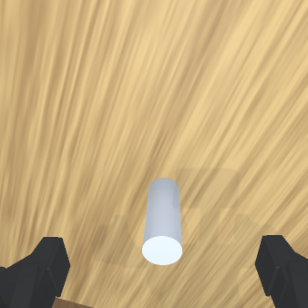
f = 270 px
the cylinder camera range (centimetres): 17.7
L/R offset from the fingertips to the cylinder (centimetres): 0.1 to the right
